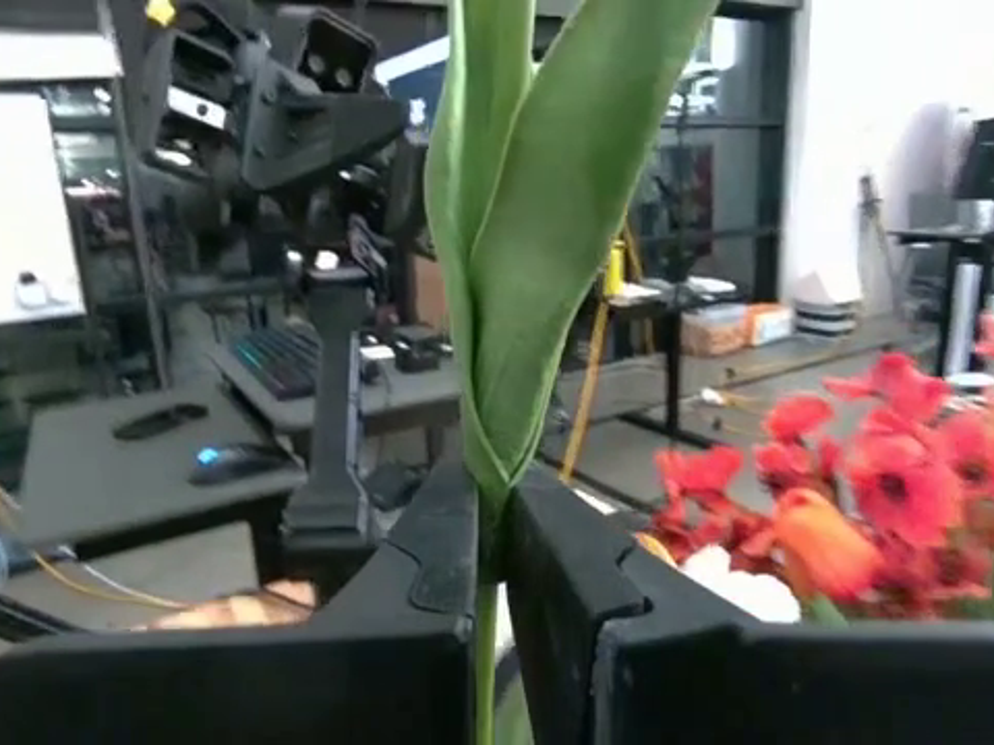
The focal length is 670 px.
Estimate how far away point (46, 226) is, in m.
2.750
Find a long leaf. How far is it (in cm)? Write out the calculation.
Position in the image: (601, 90)
Opposite edges: (489, 210), (602, 256)
Size in the image = √((602 - 489)² + (256 - 210)²) = 122 px
True size ≈ 1.7 cm
Distance from the camera = focal length · true size / size in the image = 670 · 1.7 / 122 = 9.3 cm
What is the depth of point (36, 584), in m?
2.391
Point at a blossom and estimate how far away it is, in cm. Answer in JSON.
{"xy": [831, 555], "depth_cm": 24.1}
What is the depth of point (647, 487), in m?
3.032
